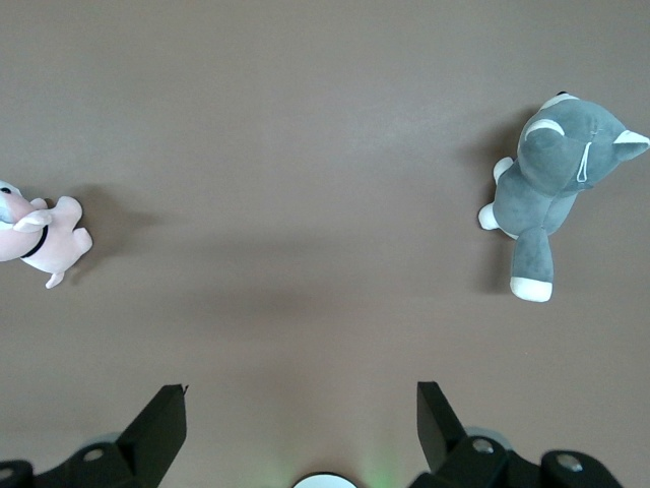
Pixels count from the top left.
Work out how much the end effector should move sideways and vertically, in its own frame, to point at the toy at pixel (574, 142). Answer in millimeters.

right by 299, up by 144

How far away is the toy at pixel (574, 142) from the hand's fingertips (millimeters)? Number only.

449

